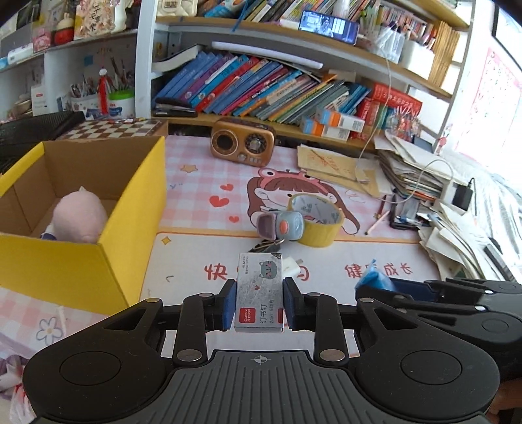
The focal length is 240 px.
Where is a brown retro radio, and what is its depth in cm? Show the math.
Pixel: (243, 143)
Endpoints: (210, 134), (273, 149)
Size in pixels = sqrt((273 - 210)^2 + (149 - 134)^2) = 65 px
Physical size: about 13.5 cm
Distance = focal length * physical size / size in pixels = 240 * 13.5 / 65 = 49.8 cm
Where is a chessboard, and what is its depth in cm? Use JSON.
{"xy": [114, 127], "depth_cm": 48.4}
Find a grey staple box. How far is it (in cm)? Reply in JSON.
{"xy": [260, 292], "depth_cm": 14.0}
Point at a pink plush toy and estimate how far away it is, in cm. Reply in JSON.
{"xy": [80, 216], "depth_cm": 22.9}
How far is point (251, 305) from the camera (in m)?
0.134
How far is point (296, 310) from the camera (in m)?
0.099
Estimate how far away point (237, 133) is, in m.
0.473
